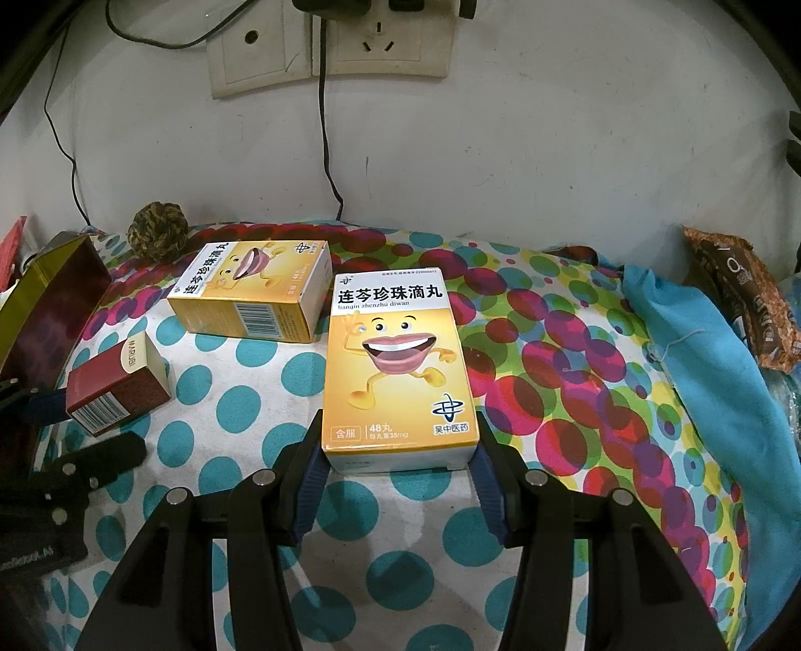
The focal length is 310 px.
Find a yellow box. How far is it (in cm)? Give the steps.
Position in the image: (396, 398)
Edge pixels: (326, 373), (465, 367)
Apparent size = √((465 - 326)² + (373 - 367)²) = 139 px
Real size ≈ 5.0 cm
Depth = focal length · real size / apparent size = 310 · 5.0 / 139 = 11.2 cm
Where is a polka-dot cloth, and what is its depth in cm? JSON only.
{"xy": [399, 564], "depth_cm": 9.0}
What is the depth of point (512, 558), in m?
0.09
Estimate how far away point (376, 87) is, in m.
0.14
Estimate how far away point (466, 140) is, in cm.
16.5
